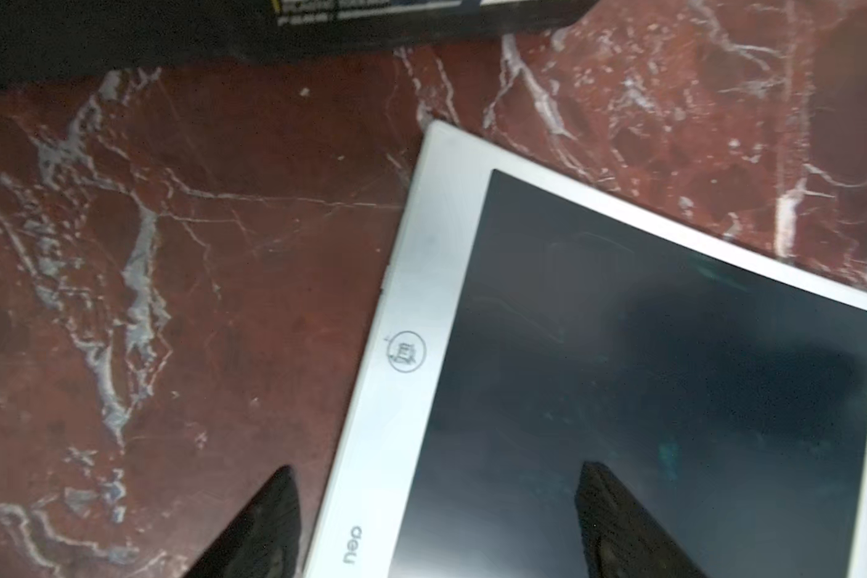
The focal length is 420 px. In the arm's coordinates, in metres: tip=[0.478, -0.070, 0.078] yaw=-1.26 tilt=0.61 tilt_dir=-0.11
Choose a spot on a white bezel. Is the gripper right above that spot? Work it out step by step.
White bezel: pixel (373, 472)
Spot straight below the gripper: (398, 412)
Offset right in the picture: about -0.009 m
Offset up in the picture: about -0.019 m
Picture right, in the arm's axes = (cos(yaw), sin(yaw)) = (cos(-1.26), sin(-1.26)) = (0.306, -0.952)
Picture up, in the arm's axes = (-sin(yaw), cos(yaw)) = (0.952, 0.306)
Move = offset right * picture right + offset up * picture up = -0.009 * (0.306, -0.952) + (-0.019) * (0.952, 0.306) = (-0.021, 0.003) m
Goal = tip + move = (0.478, -0.070) + (-0.021, 0.003) = (0.457, -0.067) m
Distance to move = sqrt((-0.021)^2 + 0.003^2) = 0.021 m
Lined up (within 0.02 m)? 0.021 >= 0.02, so no
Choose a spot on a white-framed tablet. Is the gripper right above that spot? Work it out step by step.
White-framed tablet: pixel (578, 331)
Spot straight below the gripper: (398, 412)
Offset right in the picture: about 0.071 m
Offset up in the picture: about 0.024 m
Picture right, in the arm's axes = (cos(yaw), sin(yaw)) = (cos(-1.26), sin(-1.26)) = (0.306, -0.952)
Picture up, in the arm's axes = (-sin(yaw), cos(yaw)) = (0.952, 0.306)
Move = offset right * picture right + offset up * picture up = 0.071 * (0.306, -0.952) + 0.024 * (0.952, 0.306) = (0.045, -0.060) m
Goal = tip + move = (0.478, -0.070) + (0.045, -0.060) = (0.523, -0.130) m
Distance to move = sqrt(0.045^2 + (-0.060)^2) = 0.075 m
Lined up (within 0.02 m)? 0.075 >= 0.02, so no
